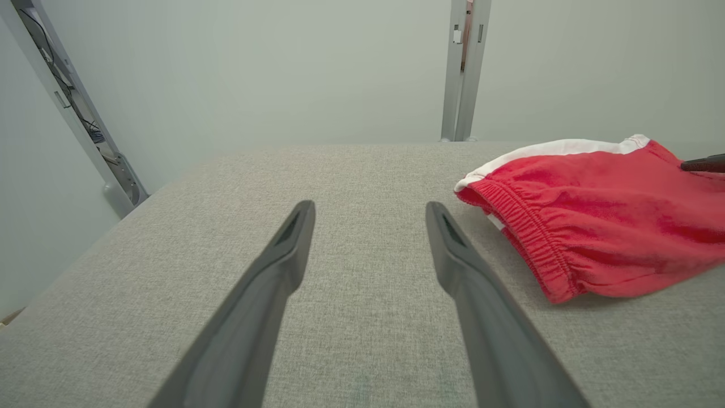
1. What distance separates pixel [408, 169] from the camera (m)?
around 0.349 m
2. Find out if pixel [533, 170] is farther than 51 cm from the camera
no
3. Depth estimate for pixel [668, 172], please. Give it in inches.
around 8.6 in
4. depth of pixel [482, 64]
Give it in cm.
around 63.1 cm
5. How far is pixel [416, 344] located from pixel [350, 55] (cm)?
around 63.7 cm
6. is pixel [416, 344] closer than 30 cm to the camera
yes
